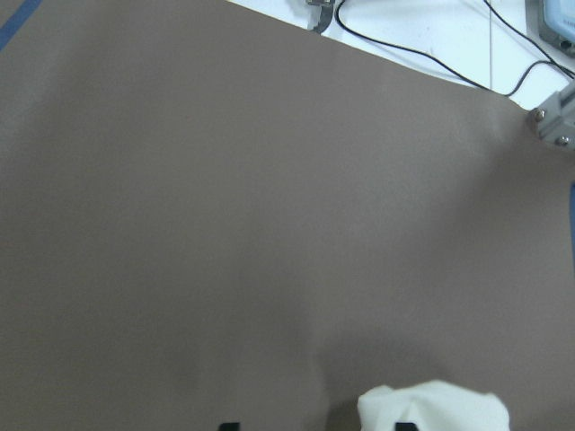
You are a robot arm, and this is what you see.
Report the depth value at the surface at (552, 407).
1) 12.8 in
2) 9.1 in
2)
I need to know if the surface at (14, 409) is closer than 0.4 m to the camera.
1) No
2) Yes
2)
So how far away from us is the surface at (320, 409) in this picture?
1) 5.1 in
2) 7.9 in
2)
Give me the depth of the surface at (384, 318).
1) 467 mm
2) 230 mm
2)
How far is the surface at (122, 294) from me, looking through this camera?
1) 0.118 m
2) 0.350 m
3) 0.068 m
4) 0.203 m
4)
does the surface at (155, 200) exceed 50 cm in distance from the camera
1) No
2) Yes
1)
